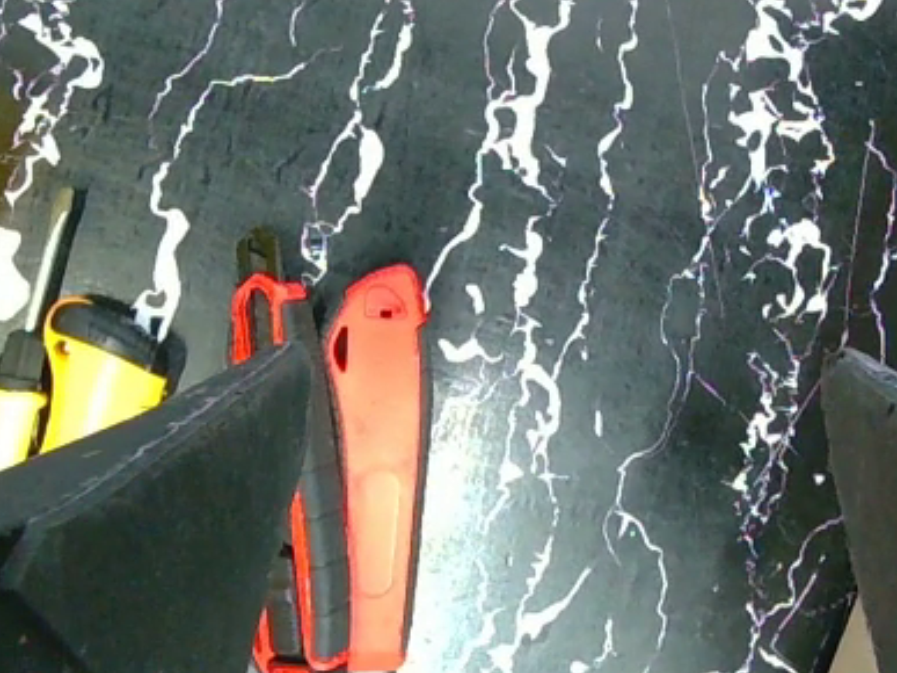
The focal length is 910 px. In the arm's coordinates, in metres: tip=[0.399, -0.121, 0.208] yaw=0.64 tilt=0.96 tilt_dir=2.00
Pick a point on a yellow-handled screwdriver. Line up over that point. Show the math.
Yellow-handled screwdriver: at (10, 400)
Spot straight below the gripper: (415, 336)
Offset right in the picture ≈ -0.127 m
Offset up in the picture ≈ -0.021 m
Picture right, in the arm's axes = (cos(yaw), sin(yaw)) = (cos(0.64), sin(0.64)) = (0.802, 0.597)
Picture up, in the arm's axes = (-sin(yaw), cos(yaw)) = (-0.597, 0.802)
Move = offset right × picture right + offset up × picture up = -0.127 × (0.802, 0.597) + (-0.021) × (-0.597, 0.802) = (-0.089, -0.093) m
New position = tip + move = (0.399, -0.121) + (-0.089, -0.093) = (0.310, -0.214) m
Distance to move = √((-0.089)² + (-0.093)²) = 0.129 m
Lined up before the move (within 0.02 m)? 0.129 ≥ 0.02, so no
